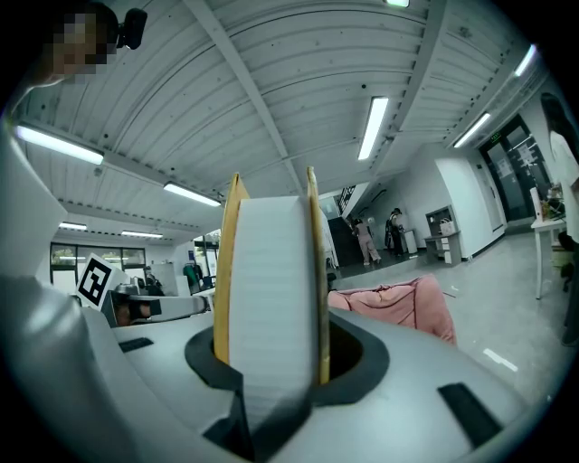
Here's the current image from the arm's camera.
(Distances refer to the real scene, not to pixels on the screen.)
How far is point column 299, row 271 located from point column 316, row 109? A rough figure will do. ~2.2 m
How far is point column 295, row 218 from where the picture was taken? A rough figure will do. ~0.1 m
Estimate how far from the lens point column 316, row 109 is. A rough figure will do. ~1.4 m
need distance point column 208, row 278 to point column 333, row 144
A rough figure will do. ~6.2 m
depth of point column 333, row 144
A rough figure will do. ~2.1 m
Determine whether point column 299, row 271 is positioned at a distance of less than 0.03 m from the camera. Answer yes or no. No
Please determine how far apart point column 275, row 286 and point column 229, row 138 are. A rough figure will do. ~2.2 m
